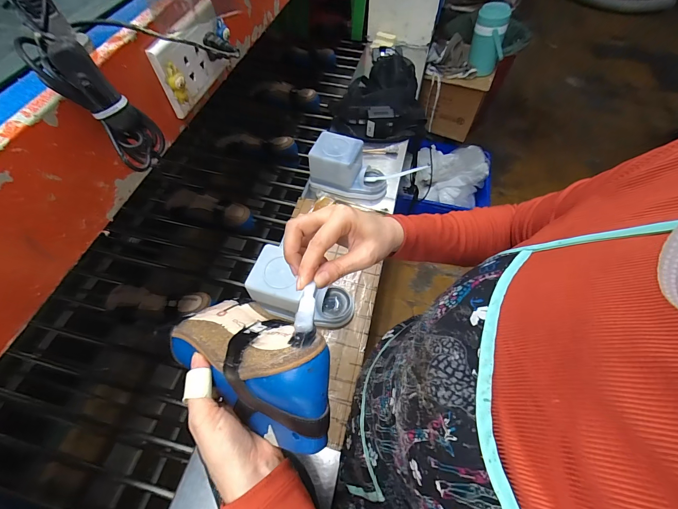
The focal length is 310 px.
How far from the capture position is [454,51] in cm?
130.0

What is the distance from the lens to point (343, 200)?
0.79m

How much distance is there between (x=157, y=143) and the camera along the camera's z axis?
27.0cm

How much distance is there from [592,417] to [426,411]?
9.0 centimetres

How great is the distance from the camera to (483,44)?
1228mm

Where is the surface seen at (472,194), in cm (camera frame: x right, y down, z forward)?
(64.1, -28.7, 148.4)

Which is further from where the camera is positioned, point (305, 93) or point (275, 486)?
point (305, 93)

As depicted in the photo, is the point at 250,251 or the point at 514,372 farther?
the point at 250,251

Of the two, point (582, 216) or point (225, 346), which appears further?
point (225, 346)

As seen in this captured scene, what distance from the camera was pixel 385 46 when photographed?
44.77 inches

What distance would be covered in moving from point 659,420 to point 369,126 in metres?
0.87

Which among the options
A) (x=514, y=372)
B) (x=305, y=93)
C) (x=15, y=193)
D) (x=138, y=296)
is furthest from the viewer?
(x=305, y=93)

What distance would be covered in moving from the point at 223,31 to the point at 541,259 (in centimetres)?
41.4

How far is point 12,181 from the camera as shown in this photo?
0.21 m

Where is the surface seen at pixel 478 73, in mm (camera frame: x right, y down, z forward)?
(591, -764, 1305)

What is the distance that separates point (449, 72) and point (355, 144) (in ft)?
2.88

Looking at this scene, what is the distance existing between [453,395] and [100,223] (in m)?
0.32

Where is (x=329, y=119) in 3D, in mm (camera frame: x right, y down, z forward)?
(-32, -459, 1055)

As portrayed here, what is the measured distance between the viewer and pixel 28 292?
23.5 centimetres

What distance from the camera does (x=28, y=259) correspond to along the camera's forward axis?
23.0 cm

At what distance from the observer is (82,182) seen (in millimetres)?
256

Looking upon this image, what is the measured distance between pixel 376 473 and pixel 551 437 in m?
0.26

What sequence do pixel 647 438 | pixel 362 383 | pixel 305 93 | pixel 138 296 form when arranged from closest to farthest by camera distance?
pixel 647 438, pixel 362 383, pixel 138 296, pixel 305 93
